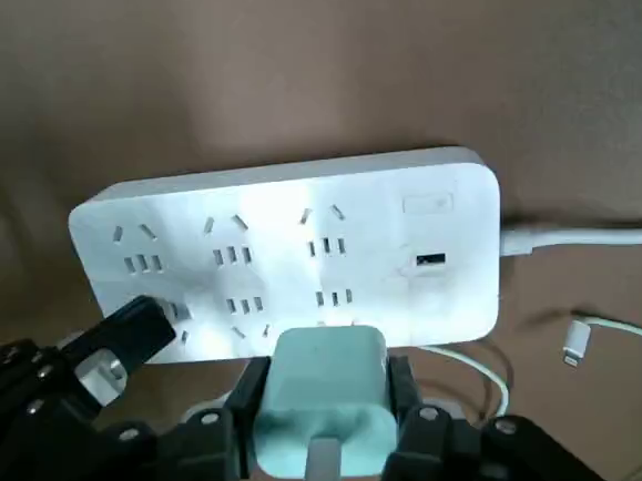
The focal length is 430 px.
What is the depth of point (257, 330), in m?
0.200
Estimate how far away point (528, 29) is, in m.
0.174
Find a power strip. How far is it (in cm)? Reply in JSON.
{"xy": [299, 249], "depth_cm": 18.3}
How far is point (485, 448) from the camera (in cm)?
10.0
